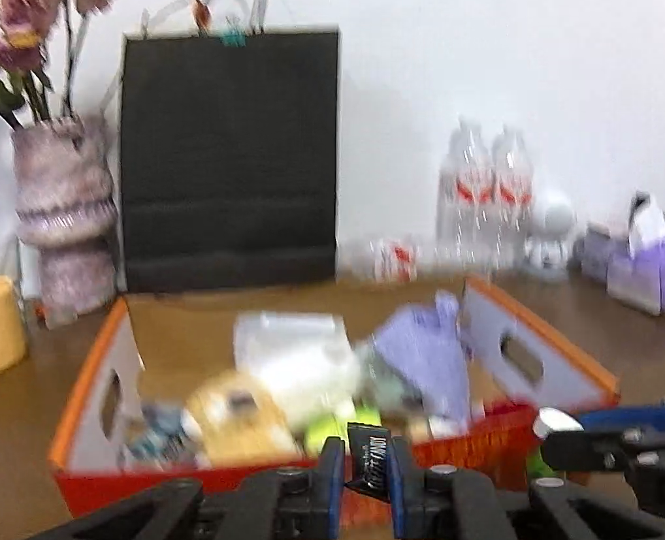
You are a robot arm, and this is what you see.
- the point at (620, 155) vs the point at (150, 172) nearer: point at (150, 172)
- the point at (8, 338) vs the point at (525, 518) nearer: point at (525, 518)
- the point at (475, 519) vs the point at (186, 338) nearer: point at (475, 519)
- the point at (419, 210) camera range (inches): 28.1
